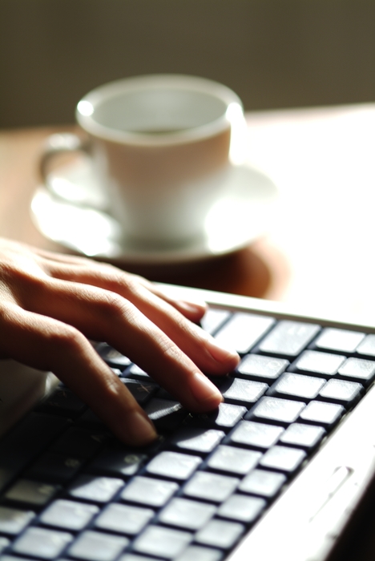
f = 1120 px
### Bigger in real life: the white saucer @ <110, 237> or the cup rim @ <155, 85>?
white saucer

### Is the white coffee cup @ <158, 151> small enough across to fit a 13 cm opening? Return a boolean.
True

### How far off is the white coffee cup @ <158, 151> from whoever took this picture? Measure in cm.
57.3

